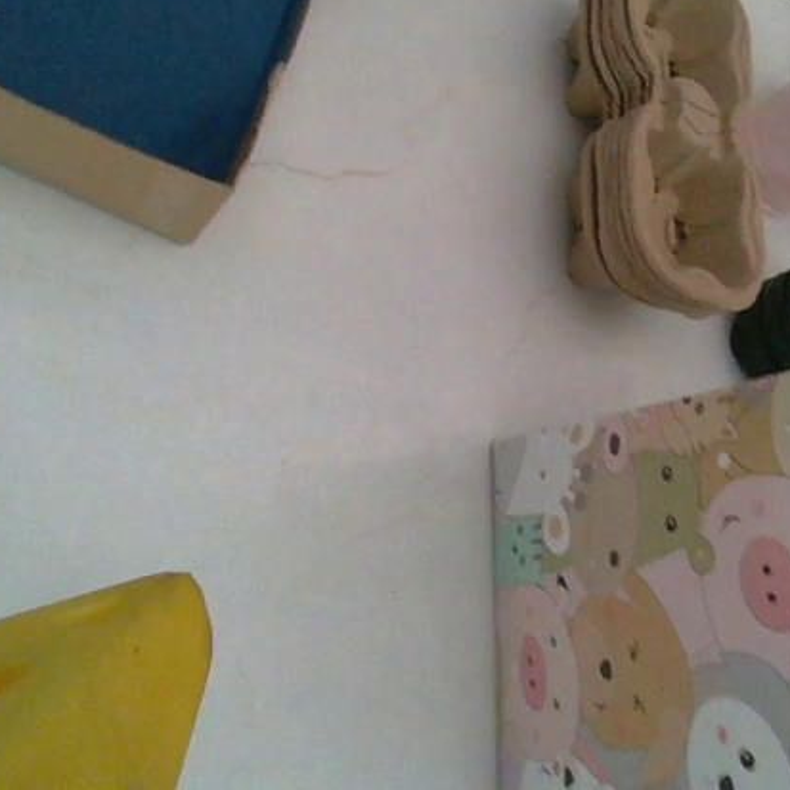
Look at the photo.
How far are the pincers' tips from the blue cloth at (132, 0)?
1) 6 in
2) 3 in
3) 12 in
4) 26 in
3) 12 in
